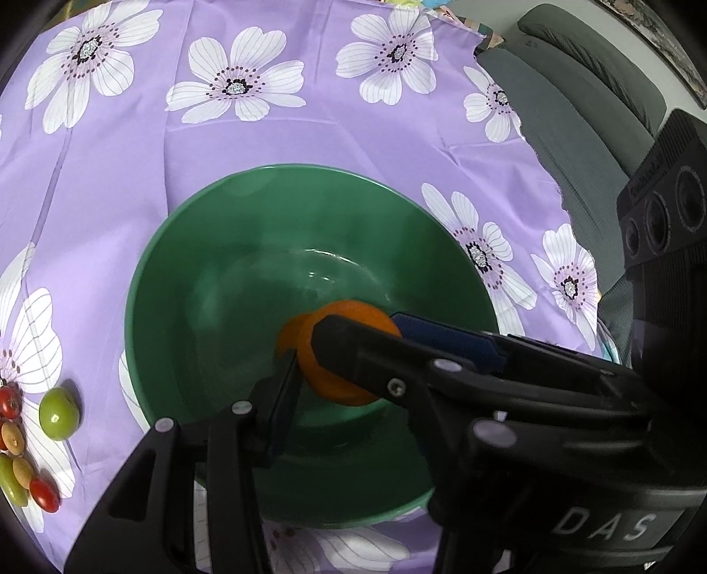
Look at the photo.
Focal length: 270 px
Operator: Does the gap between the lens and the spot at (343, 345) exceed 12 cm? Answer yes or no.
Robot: no
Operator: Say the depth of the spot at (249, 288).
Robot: around 18.1 cm
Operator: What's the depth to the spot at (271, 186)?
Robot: around 16.1 cm
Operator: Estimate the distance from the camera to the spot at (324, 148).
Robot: around 30.6 cm
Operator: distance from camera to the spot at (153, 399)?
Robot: around 7.9 cm
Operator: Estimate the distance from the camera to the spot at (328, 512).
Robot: around 8.2 cm
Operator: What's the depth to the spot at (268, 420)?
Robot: around 7.0 cm
